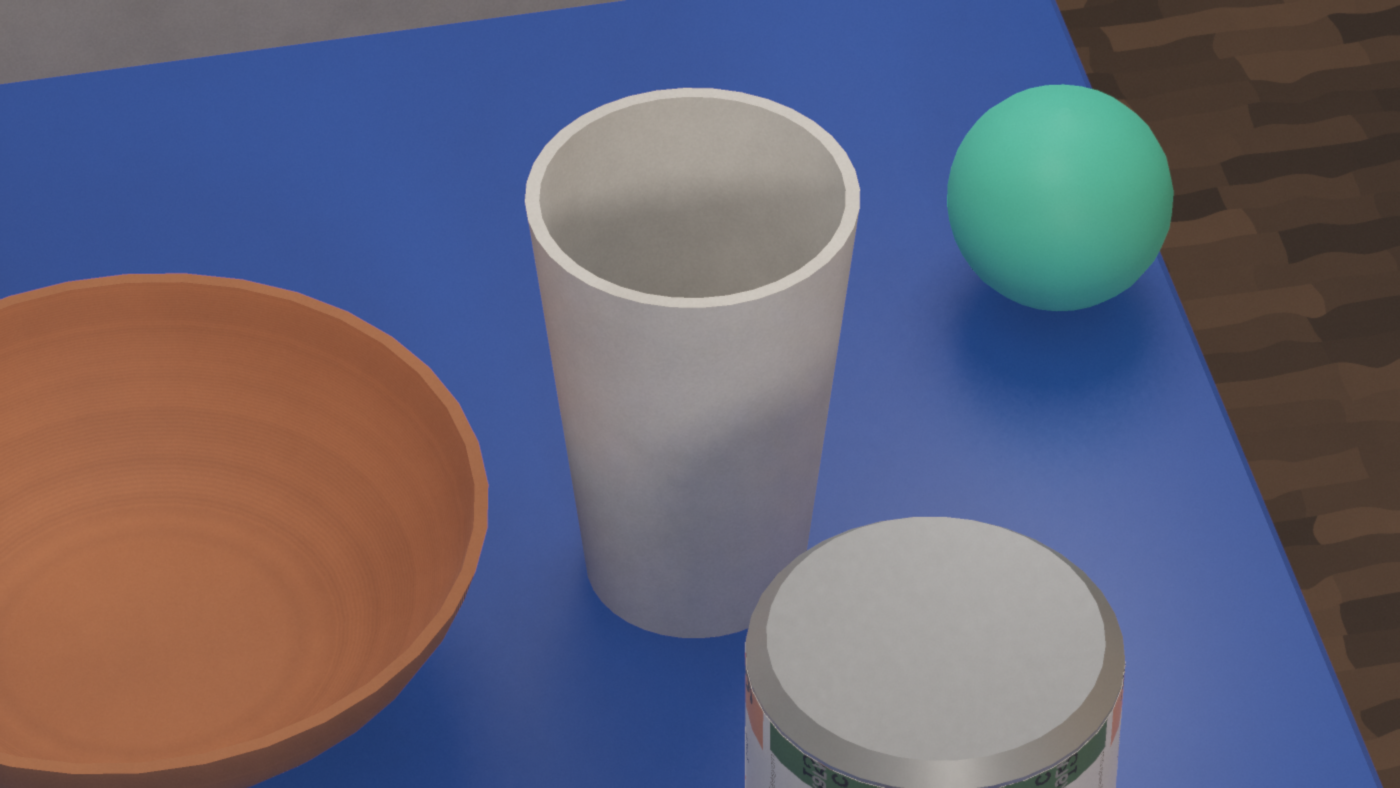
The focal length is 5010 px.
The cup at [692, 377] appears at a camera distance of 1.06 metres.
In camera coordinates, the ball at [1060, 197] has a depth of 1.17 metres.
The spot at pixel [493, 761] has a depth from the camera of 1.10 metres.
